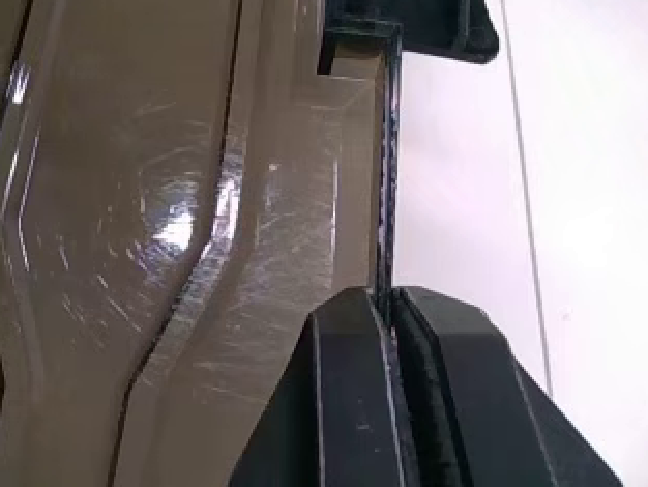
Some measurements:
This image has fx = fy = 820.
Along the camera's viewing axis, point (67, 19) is 5.4 inches out.
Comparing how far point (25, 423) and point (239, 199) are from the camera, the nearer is point (25, 423).
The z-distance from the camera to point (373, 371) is 2.9 inches.
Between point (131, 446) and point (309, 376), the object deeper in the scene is point (131, 446).
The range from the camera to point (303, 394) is 2.9 inches.
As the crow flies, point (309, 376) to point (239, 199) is 2.5 inches.
